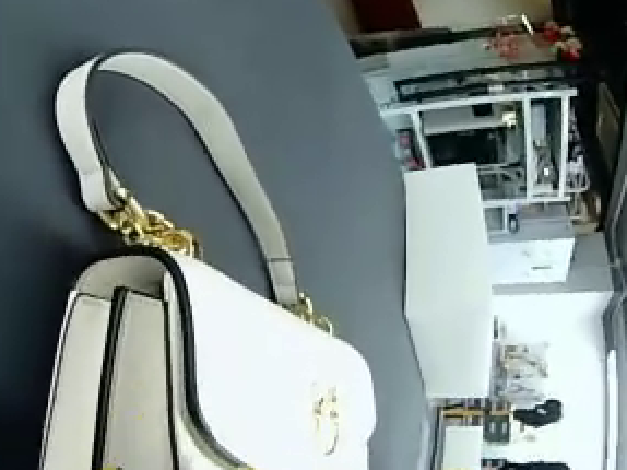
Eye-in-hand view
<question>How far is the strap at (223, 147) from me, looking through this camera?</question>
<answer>0.24 m.</answer>
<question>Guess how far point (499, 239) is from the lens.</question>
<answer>4.46 m.</answer>
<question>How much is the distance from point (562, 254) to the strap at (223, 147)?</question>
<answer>4.96 m.</answer>
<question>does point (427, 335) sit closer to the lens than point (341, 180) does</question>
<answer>No.</answer>
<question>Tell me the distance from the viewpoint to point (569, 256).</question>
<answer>4.40 m.</answer>
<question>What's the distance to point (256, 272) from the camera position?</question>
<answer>0.27 m.</answer>
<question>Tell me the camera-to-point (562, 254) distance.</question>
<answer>4.39 m.</answer>
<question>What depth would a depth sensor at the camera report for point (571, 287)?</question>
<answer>4.88 m.</answer>
